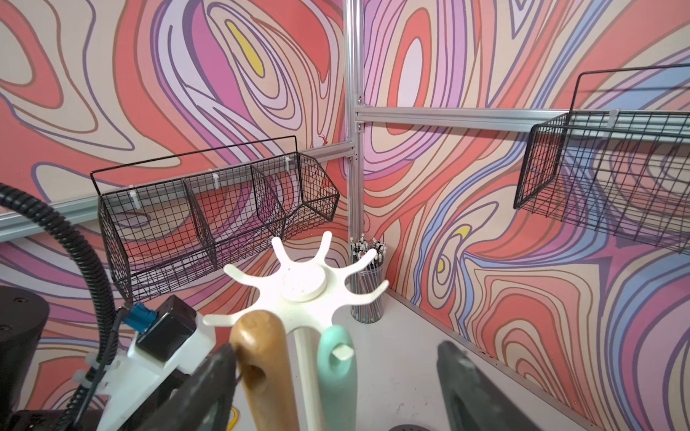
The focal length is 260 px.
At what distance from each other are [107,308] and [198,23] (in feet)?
1.47

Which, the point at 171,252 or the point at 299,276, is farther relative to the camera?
the point at 171,252

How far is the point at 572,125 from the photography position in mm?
352

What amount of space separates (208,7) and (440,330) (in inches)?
30.51

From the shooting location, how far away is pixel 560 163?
1.341 feet

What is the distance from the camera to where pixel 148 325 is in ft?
0.60

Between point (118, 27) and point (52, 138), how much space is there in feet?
0.57

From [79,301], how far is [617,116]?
82.0cm

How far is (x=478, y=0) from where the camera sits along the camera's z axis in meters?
0.43

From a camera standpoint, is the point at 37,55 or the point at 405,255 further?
the point at 405,255

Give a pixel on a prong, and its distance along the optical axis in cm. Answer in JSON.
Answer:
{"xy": [342, 351], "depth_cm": 11.6}

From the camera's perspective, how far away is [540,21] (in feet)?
1.27

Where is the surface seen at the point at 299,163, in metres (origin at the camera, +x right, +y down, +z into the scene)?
(-0.105, -0.110, 0.573)

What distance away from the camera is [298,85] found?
0.56 metres

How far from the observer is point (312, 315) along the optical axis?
0.432ft

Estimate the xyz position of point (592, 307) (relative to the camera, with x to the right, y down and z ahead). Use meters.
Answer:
(0.403, 0.140, 0.437)

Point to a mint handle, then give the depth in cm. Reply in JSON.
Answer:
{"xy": [338, 378], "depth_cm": 11.8}

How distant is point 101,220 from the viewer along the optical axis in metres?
0.34

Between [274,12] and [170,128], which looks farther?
[274,12]
